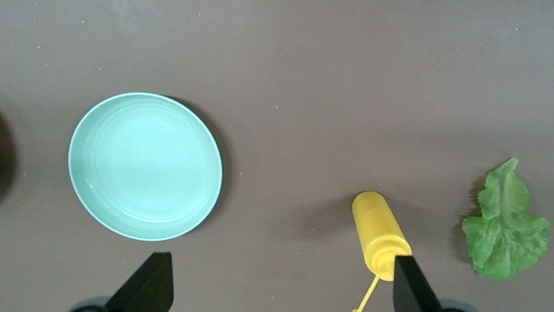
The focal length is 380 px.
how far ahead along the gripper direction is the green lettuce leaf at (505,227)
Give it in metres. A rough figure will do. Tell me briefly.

Around 0.33 m to go.

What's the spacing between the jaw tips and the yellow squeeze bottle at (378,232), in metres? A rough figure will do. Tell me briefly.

Close to 0.25 m.

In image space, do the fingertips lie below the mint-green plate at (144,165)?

Yes.

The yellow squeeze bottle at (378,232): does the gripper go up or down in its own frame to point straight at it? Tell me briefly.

Move down.

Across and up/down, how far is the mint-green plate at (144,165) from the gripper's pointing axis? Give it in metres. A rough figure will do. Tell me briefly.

Move 0.21 m to the left and 0.03 m down.

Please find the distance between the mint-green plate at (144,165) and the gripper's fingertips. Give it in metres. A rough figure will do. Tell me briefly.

Close to 0.40 m.

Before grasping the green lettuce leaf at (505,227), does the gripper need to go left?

no

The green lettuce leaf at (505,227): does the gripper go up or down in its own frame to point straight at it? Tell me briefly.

You'd move down.

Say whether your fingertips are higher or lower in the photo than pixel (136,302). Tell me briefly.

The fingertips are higher in the photo.

